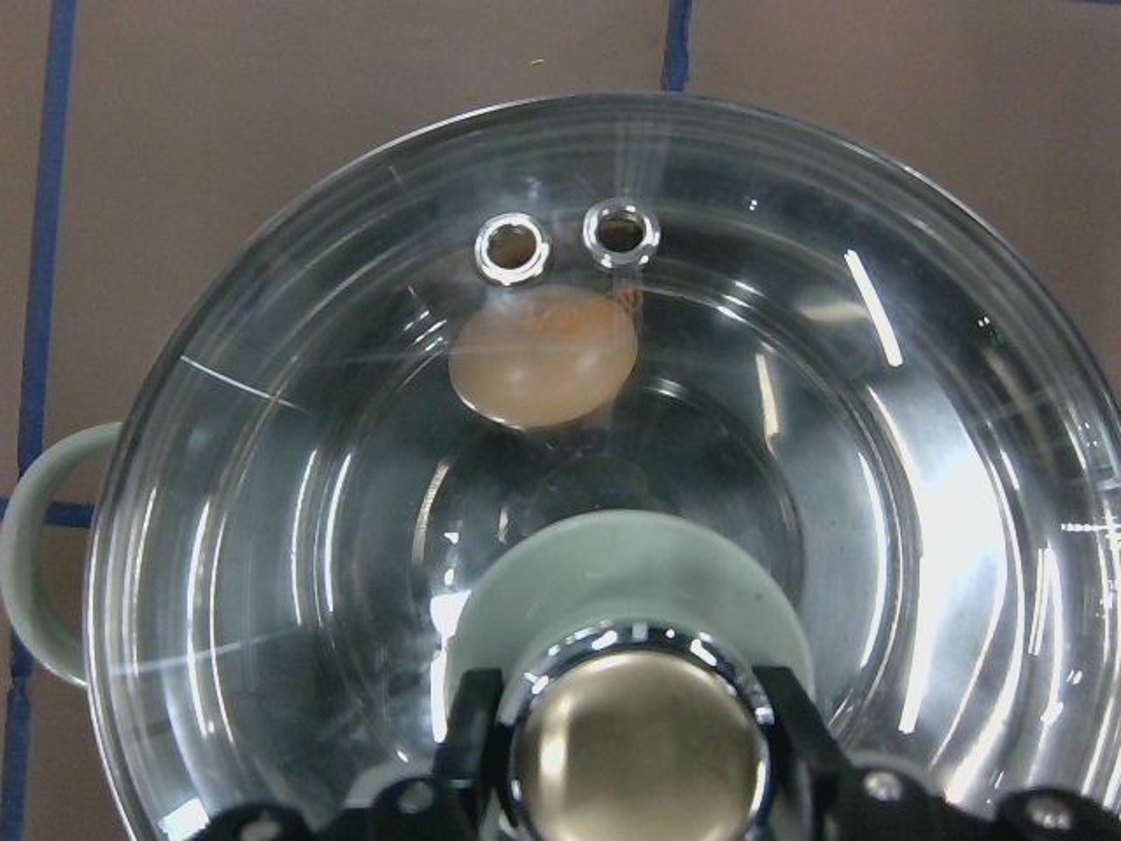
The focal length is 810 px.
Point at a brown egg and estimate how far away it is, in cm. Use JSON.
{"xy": [547, 351], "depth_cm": 25.8}
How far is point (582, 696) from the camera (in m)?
0.13
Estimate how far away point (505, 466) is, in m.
0.28
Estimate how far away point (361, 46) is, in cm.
31.7
